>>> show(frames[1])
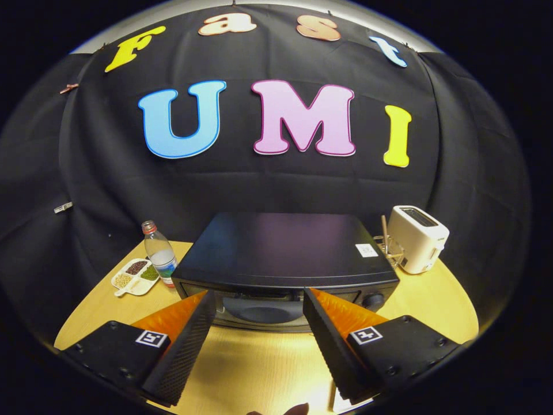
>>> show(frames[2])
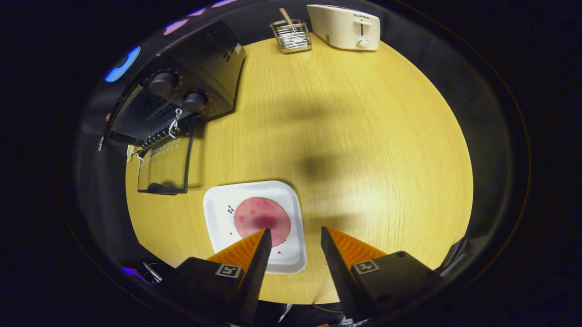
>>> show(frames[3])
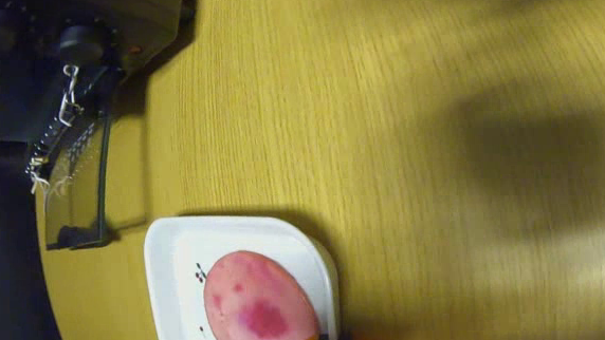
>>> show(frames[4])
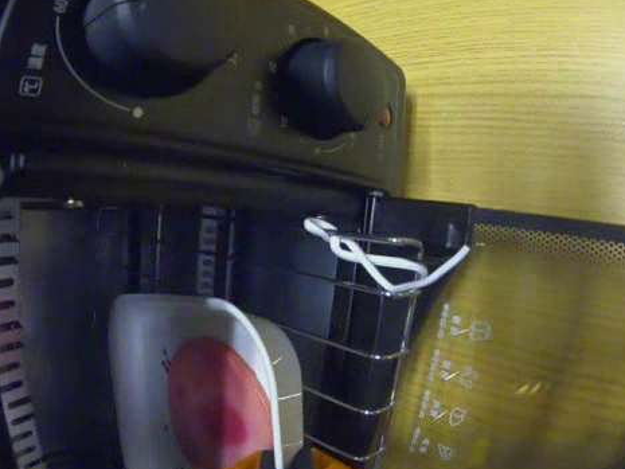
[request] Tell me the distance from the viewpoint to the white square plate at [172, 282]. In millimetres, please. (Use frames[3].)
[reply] 218 mm
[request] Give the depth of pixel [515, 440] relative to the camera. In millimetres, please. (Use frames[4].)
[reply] 153 mm
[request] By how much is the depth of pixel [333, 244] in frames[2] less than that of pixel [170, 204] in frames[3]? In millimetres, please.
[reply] 129 mm
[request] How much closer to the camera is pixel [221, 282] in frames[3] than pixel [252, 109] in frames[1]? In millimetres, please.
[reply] 327 mm
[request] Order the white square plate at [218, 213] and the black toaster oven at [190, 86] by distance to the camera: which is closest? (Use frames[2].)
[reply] the black toaster oven
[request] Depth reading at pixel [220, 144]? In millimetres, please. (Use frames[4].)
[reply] 106 mm
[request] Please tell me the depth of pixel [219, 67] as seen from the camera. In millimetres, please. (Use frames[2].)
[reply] 169 mm
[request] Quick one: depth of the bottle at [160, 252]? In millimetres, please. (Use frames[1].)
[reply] 328 mm
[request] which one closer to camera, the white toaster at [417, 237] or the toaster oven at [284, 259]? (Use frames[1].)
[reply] the toaster oven
